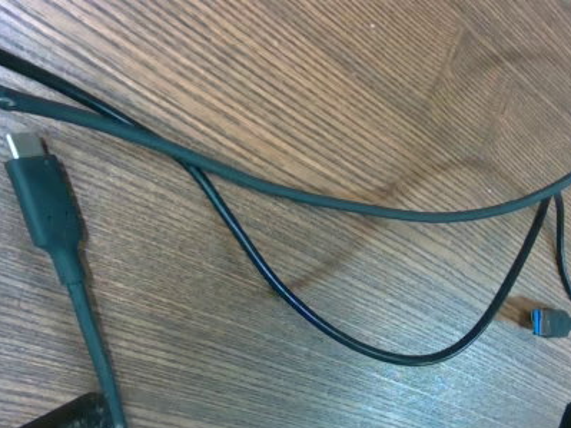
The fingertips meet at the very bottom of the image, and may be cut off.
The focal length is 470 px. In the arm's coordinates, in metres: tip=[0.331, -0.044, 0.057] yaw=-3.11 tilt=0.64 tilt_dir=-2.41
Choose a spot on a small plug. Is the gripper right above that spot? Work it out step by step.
Small plug: pixel (551, 321)
Spot straight below the gripper: (234, 345)
Offset right in the picture ~ 0.161 m
Offset up in the picture ~ -0.005 m (measured parallel to the ground, though from here the point appears above the landing spot)
Picture right, in the arm's axes = (cos(yaw), sin(yaw)) = (cos(-3.11), sin(-3.11)) = (-1.000, -0.032)
Picture up, in the arm's axes = (-sin(yaw), cos(yaw)) = (0.032, -1.000)
Move = offset right * picture right + offset up * picture up = 0.161 * (-1.000, -0.032) + (-0.005) * (0.032, -1.000) = (-0.161, 0.000) m
Target = tip + move = (0.331, -0.044) + (-0.161, 0.000) = (0.170, -0.044) m
Distance to move = sqrt((-0.161)**2 + 0.000**2) = 0.161 m
Lined up (within 0.02 m)? 0.161 >= 0.02, so no
